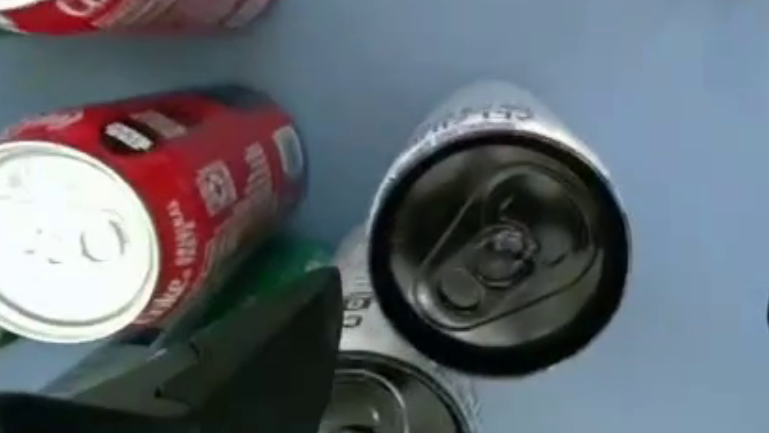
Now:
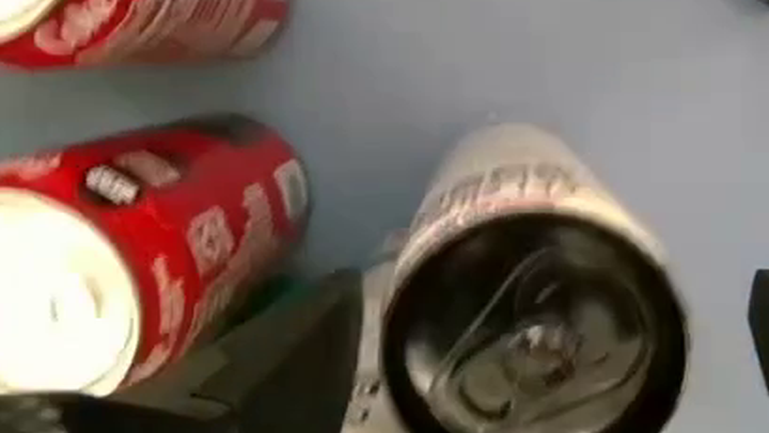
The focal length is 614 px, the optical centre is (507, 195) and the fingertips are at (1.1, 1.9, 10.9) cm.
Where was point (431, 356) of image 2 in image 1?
[412, 261]
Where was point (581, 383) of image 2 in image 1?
[541, 282]
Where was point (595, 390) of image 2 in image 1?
[553, 288]
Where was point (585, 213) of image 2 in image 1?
[539, 134]
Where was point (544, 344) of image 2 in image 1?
[507, 248]
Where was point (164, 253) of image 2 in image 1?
[177, 197]
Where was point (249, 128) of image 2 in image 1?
[248, 96]
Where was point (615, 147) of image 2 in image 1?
[590, 110]
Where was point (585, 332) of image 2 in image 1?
[542, 237]
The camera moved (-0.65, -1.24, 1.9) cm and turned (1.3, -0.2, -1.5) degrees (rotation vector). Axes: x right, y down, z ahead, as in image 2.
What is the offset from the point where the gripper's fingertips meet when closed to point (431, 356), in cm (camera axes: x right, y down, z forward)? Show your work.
Same point in image 1: (412, 261)
Lens distortion: small
Without the rotation = (412, 261) rotated by (-1.3, 0.2, 1.5) degrees = (412, 273)
Shift in y = 273 - 356 = -83 px
Pixels from centre = 273 - 195 = 78 px
Depth = (focal length * move down - pixels from centre * move ahead) / shift = (614 * (-1.24) - 78 * 1.9) / (-83) = (-761.36 - 148.2) / (-83) = -909.56 / (-83) = 11.0 cm
Right of the camera = (x - centre x) * depth / focal length = (431 - 507) * 11.0 / 614 = -1.4 cm
Down from the camera = (y - centre y) * depth / focal length = (356 - 195) * 11.0 / 614 = 2.9 cm
Offset = (right, down, depth) - fingertips = (-1.4, 2.9, 11.0) - (1.1, 1.9, 10.9) = (-2.5, 1.0, 0.1) cm
Would closing now pinch that exact spot? maybe
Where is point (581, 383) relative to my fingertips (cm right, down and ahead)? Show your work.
Same point in image 1: (541, 282)
Lens distortion: small
Without the rotation = (541, 282) rotated by (-1.3, 0.2, 1.5) degrees = (541, 297)
Shift in y = 297 - 383 = -86 px
Pixels from centre = 297 - 195 = 102 px
Depth = (focal length * move down - pixels from centre * move ahead) / shift = (614 * (-1.24) - 102 * 1.9) / (-86) = (-761.36 - 193.8) / (-86) = -955.16 / (-86) = 11.1 cm
Right of the camera = (x - centre x) * depth / focal length = (581 - 507) * 11.1 / 614 = 1.3 cm
Down from the camera = (y - centre y) * depth / focal length = (383 - 195) * 11.1 / 614 = 3.4 cm
Offset = (right, down, depth) - fingertips = (1.3, 3.4, 11.1) - (1.1, 1.9, 10.9) = (0.2, 1.5, 0.2) cm
Would closing now pinch that exact spot? maybe
